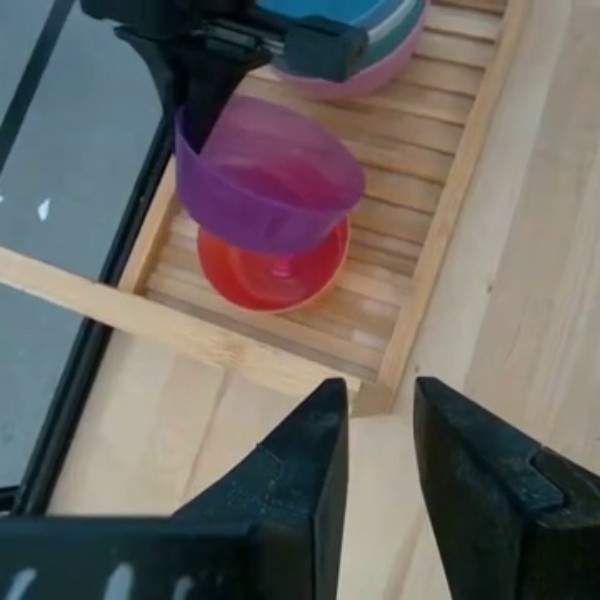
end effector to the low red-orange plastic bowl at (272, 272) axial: 13 in.
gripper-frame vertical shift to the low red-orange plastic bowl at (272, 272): 3 in down.
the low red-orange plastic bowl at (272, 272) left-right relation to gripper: Left.
